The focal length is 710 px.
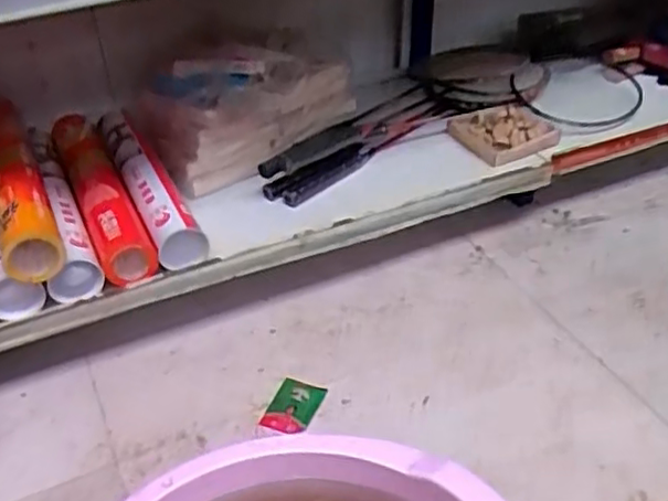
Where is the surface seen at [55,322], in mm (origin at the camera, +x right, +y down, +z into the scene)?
(-323, 84, 830)

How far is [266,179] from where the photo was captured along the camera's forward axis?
1017mm

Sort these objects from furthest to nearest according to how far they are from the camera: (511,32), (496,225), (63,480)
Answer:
(511,32) > (496,225) > (63,480)

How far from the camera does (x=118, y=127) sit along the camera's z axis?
39.54 inches

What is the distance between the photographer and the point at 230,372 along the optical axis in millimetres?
906

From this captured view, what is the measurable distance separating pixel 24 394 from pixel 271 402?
299 millimetres

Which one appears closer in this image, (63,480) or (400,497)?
(400,497)

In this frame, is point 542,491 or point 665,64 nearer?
point 542,491

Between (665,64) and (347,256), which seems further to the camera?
(665,64)

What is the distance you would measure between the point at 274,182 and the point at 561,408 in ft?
1.59

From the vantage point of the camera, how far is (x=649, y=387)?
913 millimetres

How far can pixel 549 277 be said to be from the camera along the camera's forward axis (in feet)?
3.66

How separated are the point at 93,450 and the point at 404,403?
0.37 m

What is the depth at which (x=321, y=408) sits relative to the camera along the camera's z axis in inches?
34.39

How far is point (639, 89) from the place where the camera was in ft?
4.84

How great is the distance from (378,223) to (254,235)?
0.19 meters

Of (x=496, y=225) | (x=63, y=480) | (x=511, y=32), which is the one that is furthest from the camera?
(x=511, y=32)

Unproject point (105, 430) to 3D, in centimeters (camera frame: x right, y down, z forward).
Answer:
(-26.6, 21.0, 83.2)

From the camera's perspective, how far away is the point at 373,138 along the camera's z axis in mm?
1127

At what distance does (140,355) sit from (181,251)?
0.15m

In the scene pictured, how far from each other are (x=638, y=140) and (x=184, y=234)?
885mm

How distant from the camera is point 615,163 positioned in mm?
1307

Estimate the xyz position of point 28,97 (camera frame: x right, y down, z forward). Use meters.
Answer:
(-0.431, -0.215, 1.006)
